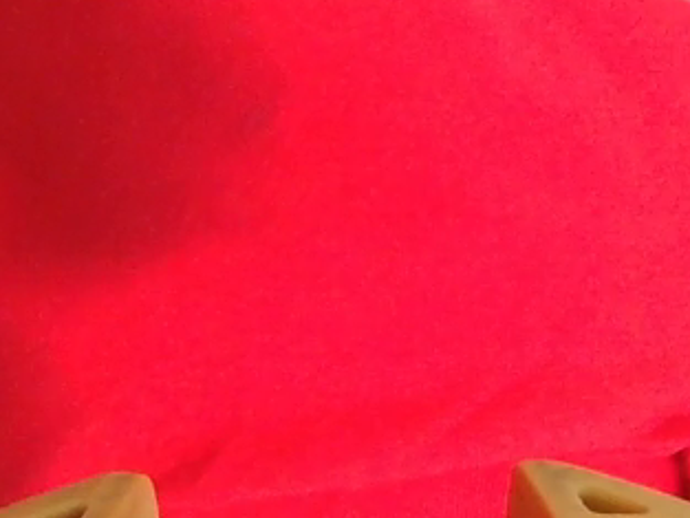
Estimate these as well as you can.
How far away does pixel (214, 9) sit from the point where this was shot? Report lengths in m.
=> 0.110
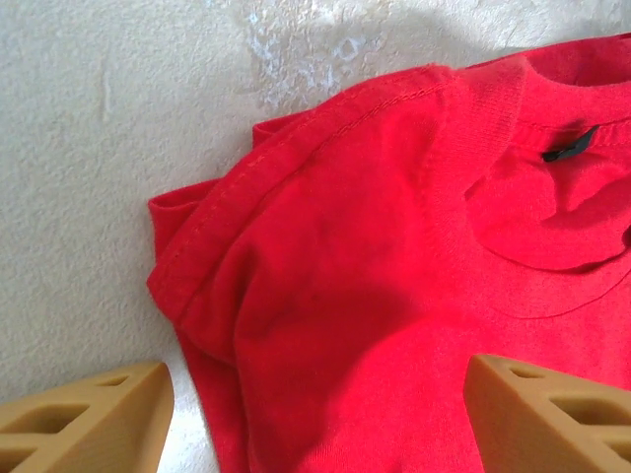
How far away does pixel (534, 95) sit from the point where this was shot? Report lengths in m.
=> 0.132
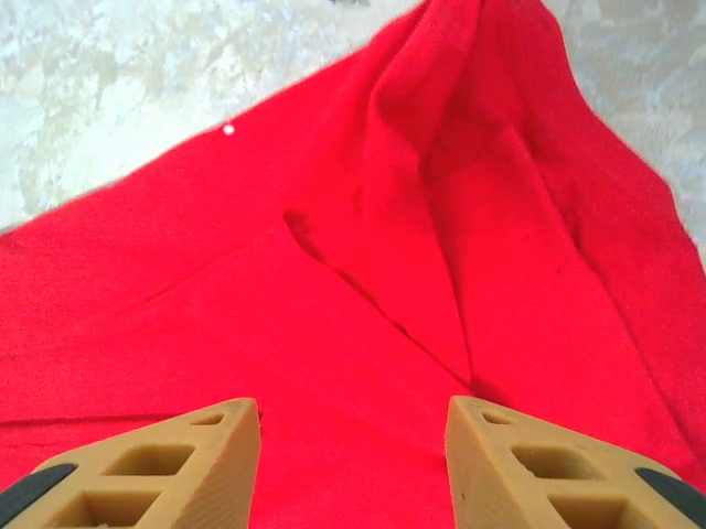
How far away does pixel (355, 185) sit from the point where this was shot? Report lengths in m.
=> 0.250
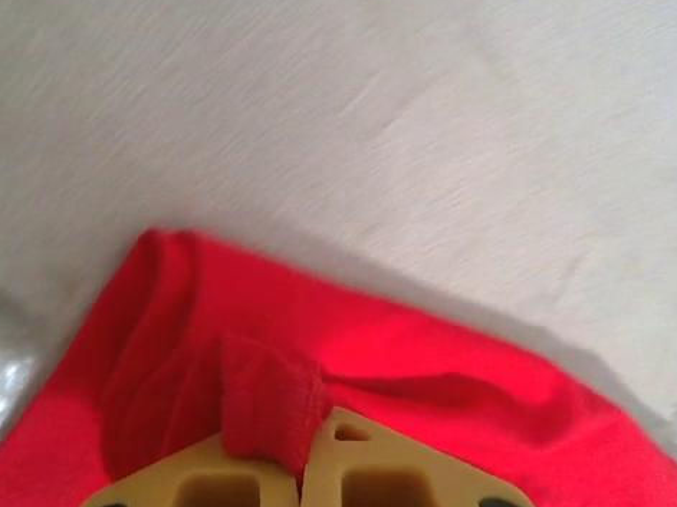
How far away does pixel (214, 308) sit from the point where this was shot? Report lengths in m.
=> 0.096
